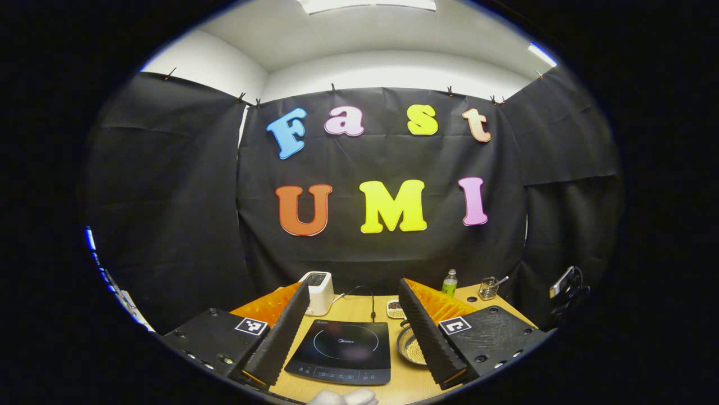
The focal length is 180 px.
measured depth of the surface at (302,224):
35 inches
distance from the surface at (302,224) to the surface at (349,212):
10 inches
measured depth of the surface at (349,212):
34 inches
